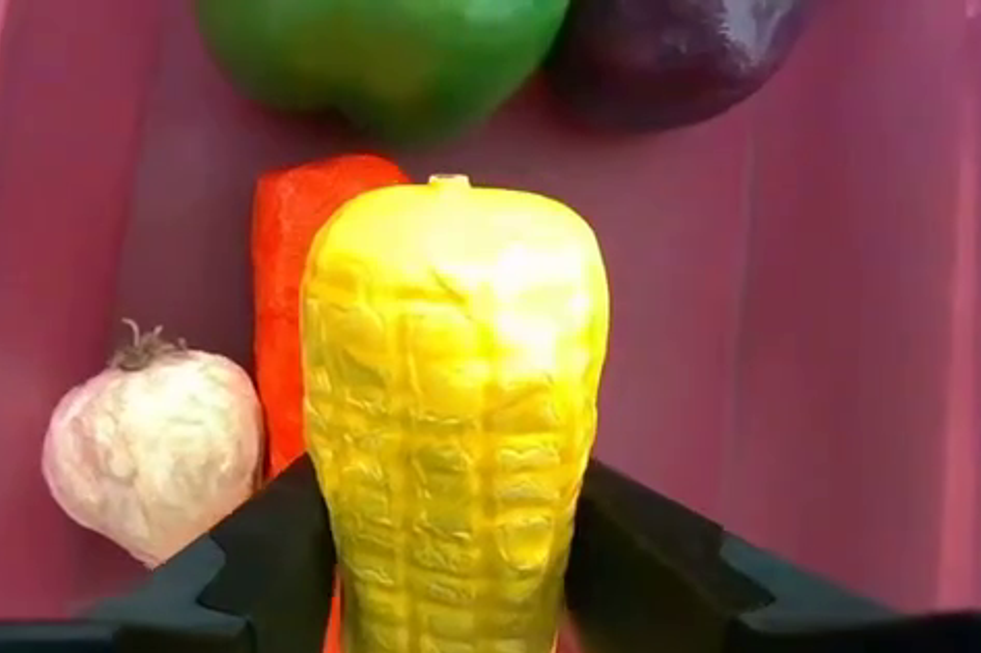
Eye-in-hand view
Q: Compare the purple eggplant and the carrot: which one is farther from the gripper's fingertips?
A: purple eggplant
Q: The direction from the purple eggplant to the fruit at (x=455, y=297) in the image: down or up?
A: down
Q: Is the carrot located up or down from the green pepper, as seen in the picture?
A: down
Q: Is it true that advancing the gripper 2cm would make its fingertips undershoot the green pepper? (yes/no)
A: Yes
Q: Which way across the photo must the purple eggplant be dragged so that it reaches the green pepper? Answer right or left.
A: left
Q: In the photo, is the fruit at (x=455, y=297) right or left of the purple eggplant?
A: left
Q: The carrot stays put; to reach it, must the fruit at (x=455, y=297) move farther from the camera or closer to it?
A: farther
